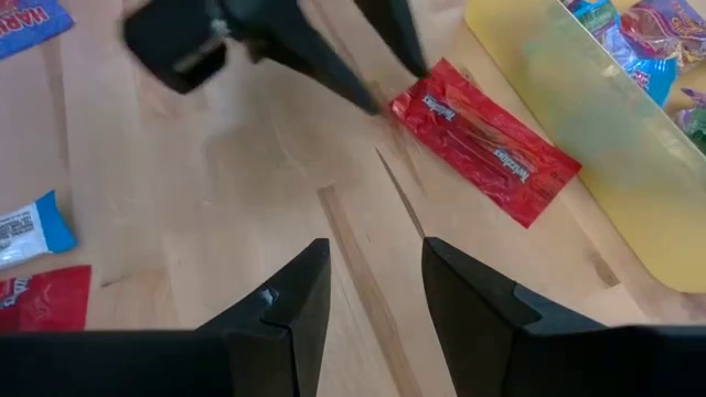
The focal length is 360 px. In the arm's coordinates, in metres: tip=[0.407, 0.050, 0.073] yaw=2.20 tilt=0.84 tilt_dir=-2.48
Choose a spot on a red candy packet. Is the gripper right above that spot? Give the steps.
Red candy packet: at (515, 167)
Going straight down, the gripper lands at: (378, 307)
Gap right in the picture ≈ 0.082 m
Gap up in the picture ≈ 0.079 m
Picture right, in the arm's axes = (cos(yaw), sin(yaw)) = (cos(2.20), sin(2.20)) = (-0.589, 0.808)
Picture up, in the arm's axes = (-sin(yaw), cos(yaw)) = (-0.808, -0.589)
Move = gap right · picture right + gap up · picture up = 0.082 · (-0.589, 0.808) + 0.079 · (-0.808, -0.589) = (-0.112, 0.020) m
New position = tip + move = (0.407, 0.050) + (-0.112, 0.020) = (0.295, 0.070) m
Length of the move = √((-0.112)² + 0.020²) = 0.114 m
Lined up (within 0.02 m)? 0.114 ≥ 0.02, so no
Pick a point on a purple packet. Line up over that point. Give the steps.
Purple packet: at (35, 20)
Going straight down, the gripper lands at: (378, 307)
Gap right in the picture ≈ -0.240 m
Gap up in the picture ≈ 0.195 m
Picture right, in the arm's axes = (cos(yaw), sin(yaw)) = (cos(2.20), sin(2.20)) = (-0.589, 0.808)
Picture up, in the arm's axes = (-sin(yaw), cos(yaw)) = (-0.808, -0.589)
Move = gap right · picture right + gap up · picture up = -0.240 · (-0.589, 0.808) + 0.195 · (-0.808, -0.589) = (-0.016, -0.309) m
New position = tip + move = (0.407, 0.050) + (-0.016, -0.309) = (0.391, -0.259) m
Length of the move = √((-0.016)² + (-0.309)²) = 0.309 m
Lined up to begin with (within 0.02 m)? 0.309 ≥ 0.02, so no
